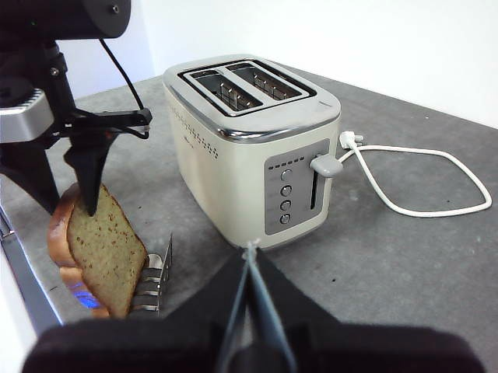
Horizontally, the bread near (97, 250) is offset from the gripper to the left.
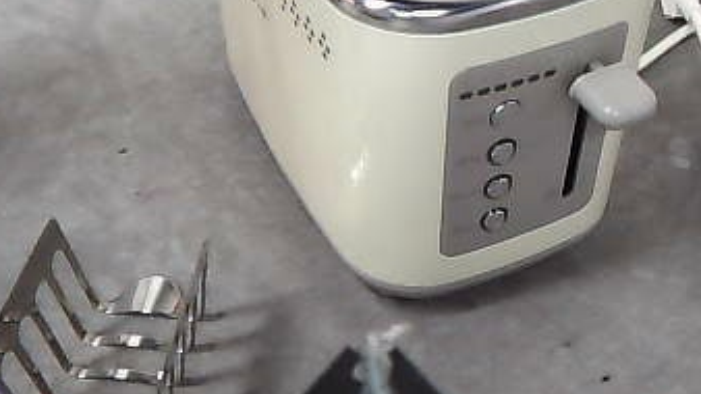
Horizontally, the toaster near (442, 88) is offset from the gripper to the right.
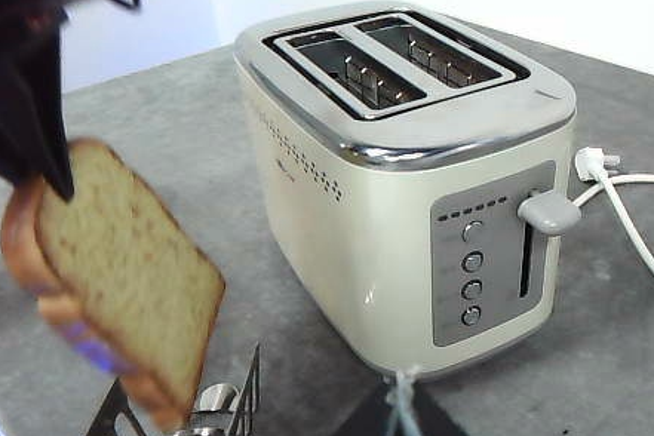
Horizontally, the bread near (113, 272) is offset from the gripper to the left.
